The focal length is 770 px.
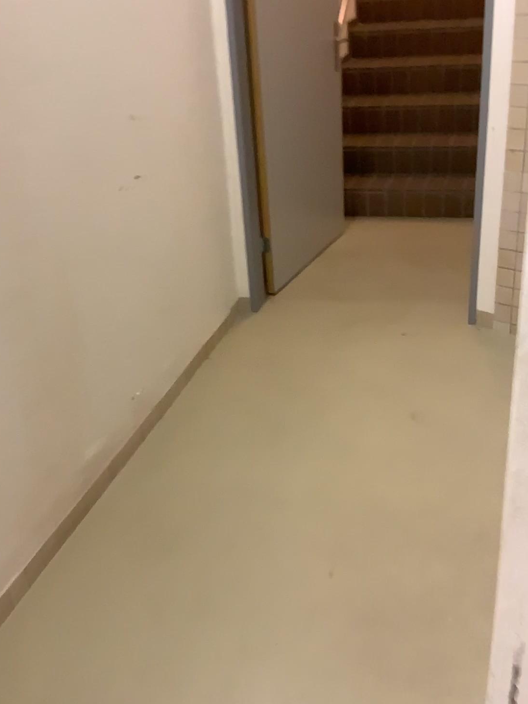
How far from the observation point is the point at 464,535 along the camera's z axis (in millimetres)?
2027

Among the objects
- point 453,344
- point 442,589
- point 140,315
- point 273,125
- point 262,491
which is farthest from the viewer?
point 273,125

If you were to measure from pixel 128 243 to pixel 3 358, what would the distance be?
71cm

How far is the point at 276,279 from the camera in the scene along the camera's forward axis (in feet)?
11.9

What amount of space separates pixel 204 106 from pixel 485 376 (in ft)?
4.80

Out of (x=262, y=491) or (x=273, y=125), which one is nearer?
(x=262, y=491)

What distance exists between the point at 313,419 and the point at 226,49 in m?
1.50

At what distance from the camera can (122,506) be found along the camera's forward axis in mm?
2266

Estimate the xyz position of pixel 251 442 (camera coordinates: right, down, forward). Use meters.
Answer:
(-0.04, 0.29, 2.50)

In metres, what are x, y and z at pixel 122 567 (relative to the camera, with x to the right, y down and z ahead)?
(-0.37, 0.56, 2.03)

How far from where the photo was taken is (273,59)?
330 cm

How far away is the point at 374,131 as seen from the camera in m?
4.69

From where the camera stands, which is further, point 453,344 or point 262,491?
point 453,344

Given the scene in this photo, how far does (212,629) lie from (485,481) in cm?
90

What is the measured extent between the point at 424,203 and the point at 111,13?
8.35 ft

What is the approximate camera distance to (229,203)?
128 inches

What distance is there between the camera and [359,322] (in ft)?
10.6

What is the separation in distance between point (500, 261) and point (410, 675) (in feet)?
5.91

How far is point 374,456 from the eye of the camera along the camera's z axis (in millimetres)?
2386

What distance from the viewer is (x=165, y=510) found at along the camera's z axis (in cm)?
223

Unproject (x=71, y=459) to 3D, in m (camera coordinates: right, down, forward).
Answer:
(-0.54, 0.30, 2.18)

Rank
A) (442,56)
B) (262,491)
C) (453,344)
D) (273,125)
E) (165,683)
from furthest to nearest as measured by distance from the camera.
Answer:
1. (442,56)
2. (273,125)
3. (453,344)
4. (262,491)
5. (165,683)

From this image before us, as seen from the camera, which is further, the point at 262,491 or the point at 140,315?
the point at 140,315
